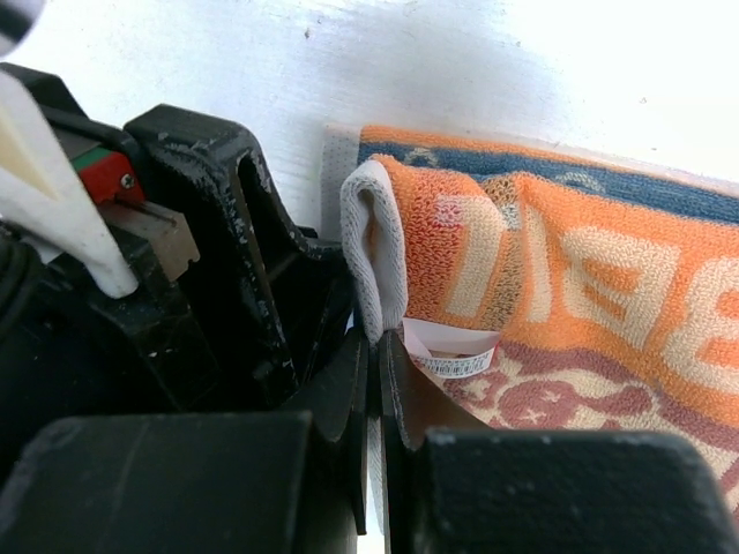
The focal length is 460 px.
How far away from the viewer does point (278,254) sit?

10.2 cm

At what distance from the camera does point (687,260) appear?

13.9 cm

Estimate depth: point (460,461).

3.2 cm

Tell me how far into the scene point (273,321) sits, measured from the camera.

9.3 cm

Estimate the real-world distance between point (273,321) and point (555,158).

11.2 cm

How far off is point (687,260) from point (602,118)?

5.3 cm

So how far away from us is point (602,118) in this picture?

14.9 cm

